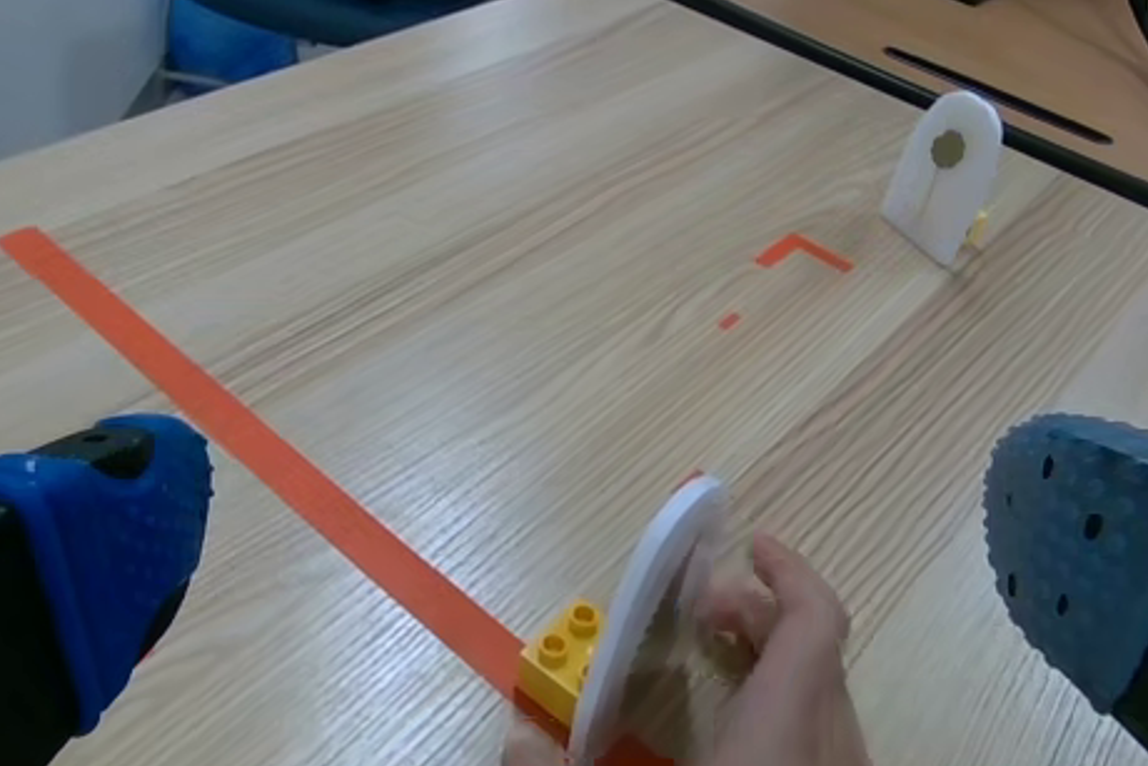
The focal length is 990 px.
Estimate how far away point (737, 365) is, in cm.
46.1
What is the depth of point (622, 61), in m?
0.684
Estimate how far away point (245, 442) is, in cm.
38.9
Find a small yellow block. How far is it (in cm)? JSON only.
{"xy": [555, 659], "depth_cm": 31.1}
